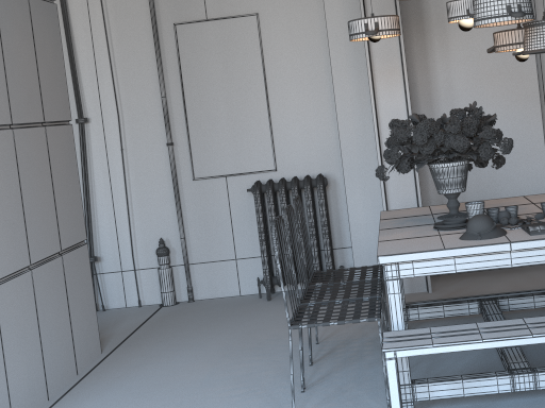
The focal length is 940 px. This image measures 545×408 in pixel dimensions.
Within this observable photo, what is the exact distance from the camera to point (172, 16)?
26.0ft

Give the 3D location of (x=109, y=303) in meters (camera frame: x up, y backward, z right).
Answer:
(-0.85, -8.28, -1.40)

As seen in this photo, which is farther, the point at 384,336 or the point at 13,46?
the point at 13,46

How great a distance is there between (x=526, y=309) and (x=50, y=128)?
335 centimetres

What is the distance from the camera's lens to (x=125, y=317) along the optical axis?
784cm

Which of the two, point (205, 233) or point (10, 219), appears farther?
point (205, 233)

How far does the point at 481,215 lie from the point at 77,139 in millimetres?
4532

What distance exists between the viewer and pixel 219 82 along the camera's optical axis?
794 centimetres

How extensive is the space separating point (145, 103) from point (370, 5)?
2153 millimetres

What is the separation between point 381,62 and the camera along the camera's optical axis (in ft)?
23.4

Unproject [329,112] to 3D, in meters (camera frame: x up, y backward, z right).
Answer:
(0.77, -7.86, 0.48)

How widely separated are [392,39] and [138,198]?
2.58m

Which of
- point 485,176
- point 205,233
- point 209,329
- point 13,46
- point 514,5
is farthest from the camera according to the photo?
point 205,233

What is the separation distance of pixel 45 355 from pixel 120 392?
495mm

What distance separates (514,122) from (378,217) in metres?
1.35

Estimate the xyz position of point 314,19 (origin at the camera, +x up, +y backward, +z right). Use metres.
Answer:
(1.54, -7.79, 0.35)

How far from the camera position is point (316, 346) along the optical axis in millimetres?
6063

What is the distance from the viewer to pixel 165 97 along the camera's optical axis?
795 centimetres

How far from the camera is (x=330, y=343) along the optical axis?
6095 millimetres

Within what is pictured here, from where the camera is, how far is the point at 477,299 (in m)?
6.08

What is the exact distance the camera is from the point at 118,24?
8.00 metres

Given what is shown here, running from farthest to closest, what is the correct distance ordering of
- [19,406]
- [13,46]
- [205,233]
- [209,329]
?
[205,233] → [209,329] → [13,46] → [19,406]
